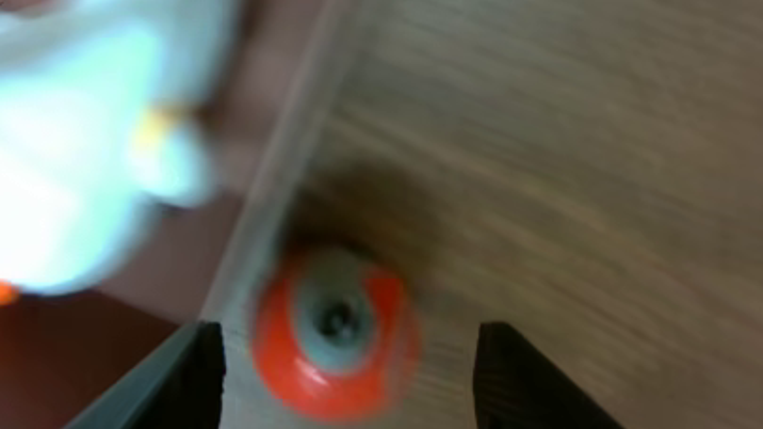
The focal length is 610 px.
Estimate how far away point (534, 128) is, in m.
0.226
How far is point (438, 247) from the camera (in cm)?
23.8
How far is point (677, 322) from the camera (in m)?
0.242
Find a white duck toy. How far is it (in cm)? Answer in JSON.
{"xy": [44, 142], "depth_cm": 15.7}
